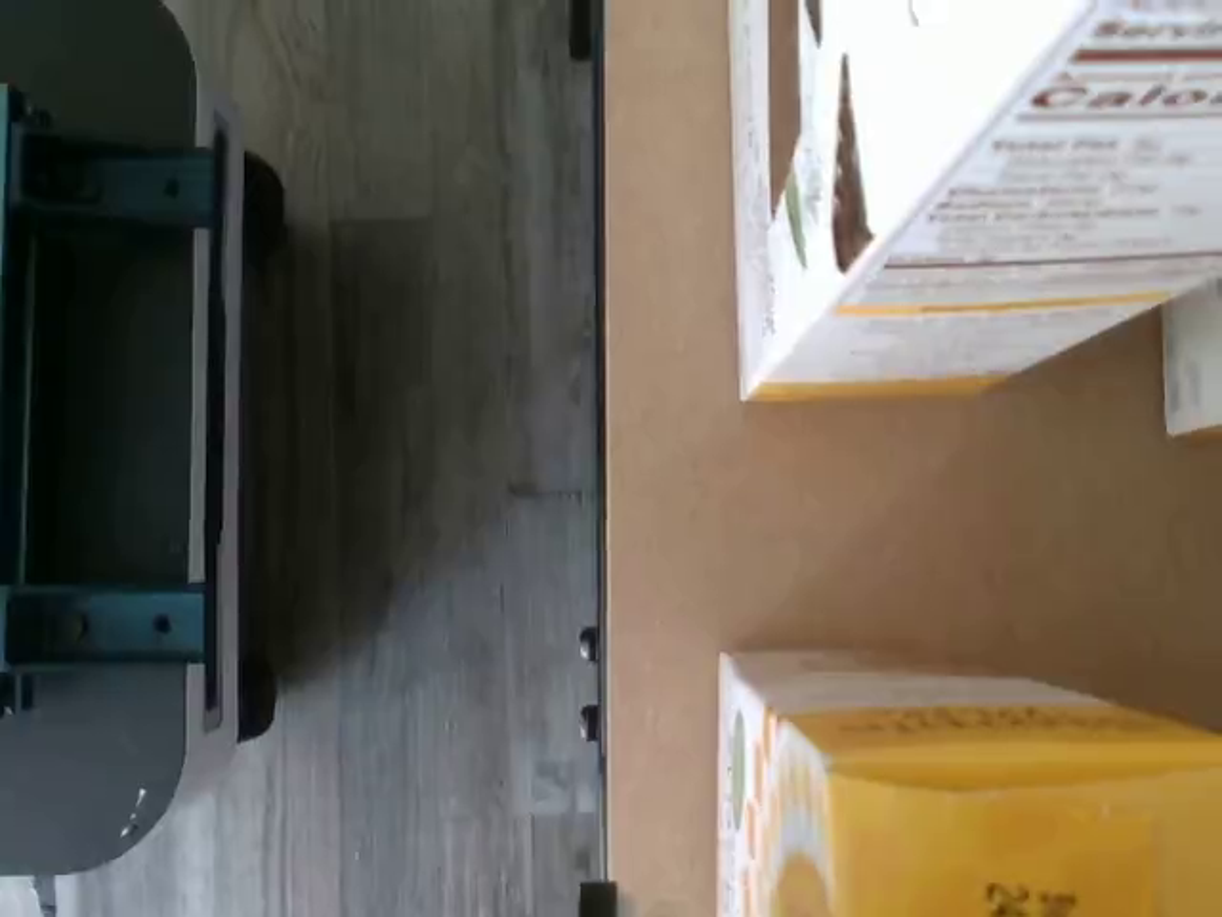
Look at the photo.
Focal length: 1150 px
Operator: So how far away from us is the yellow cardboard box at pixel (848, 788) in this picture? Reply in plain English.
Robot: It's roughly 11.8cm from the lens.
